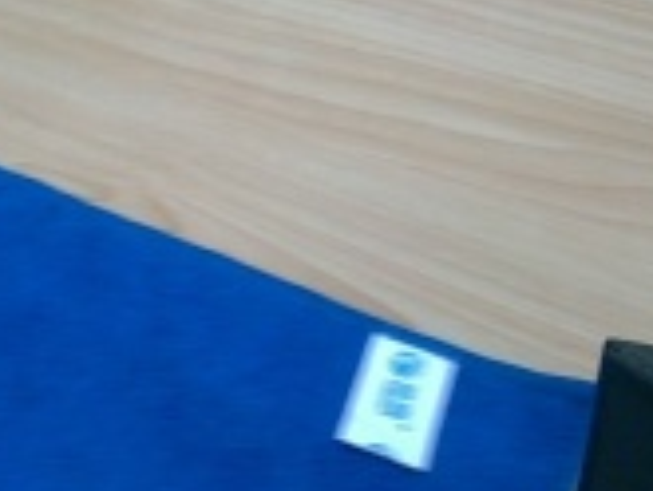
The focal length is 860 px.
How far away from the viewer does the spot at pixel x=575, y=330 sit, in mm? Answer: 233
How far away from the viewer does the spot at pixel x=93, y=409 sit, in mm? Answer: 208
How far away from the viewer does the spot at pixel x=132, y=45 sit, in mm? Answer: 307
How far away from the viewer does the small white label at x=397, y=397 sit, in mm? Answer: 215
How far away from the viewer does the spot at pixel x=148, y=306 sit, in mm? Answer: 230
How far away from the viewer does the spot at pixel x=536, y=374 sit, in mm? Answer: 223
